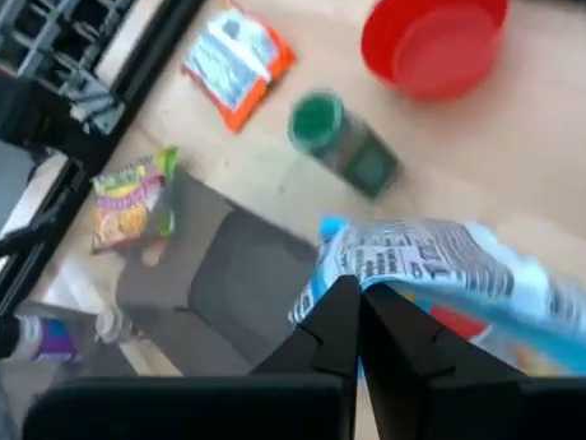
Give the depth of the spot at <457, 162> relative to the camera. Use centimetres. 32.6 centimetres
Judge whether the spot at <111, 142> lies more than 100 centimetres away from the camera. No
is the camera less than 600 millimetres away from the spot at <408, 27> Yes
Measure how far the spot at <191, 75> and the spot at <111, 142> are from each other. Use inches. 7.3 inches
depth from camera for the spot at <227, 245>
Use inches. 17.5 inches
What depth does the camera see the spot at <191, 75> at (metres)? 0.517 metres
